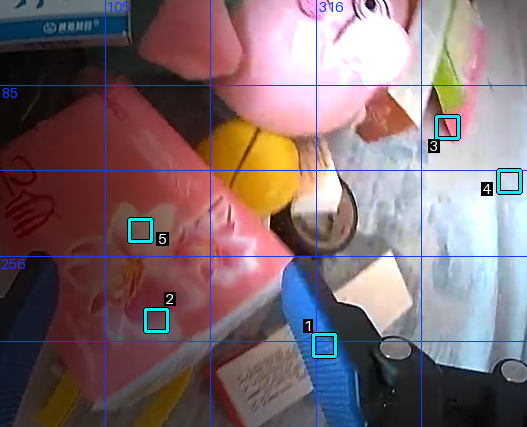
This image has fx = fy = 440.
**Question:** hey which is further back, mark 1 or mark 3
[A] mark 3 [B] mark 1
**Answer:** A

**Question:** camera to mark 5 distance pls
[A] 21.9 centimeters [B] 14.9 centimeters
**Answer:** B

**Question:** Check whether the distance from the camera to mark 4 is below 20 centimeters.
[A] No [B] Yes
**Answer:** A

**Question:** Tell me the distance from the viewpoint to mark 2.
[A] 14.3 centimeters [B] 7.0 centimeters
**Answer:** A

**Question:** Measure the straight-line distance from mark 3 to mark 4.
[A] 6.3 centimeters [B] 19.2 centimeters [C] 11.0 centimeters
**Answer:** C

